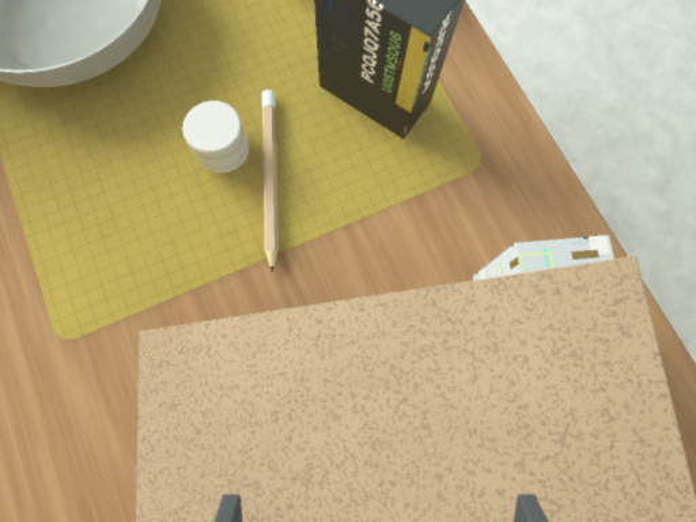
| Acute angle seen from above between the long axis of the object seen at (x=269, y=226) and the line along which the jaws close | 87° |
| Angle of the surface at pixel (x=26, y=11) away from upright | 90° |
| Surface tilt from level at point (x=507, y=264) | 90° |
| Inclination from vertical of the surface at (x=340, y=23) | 0° |
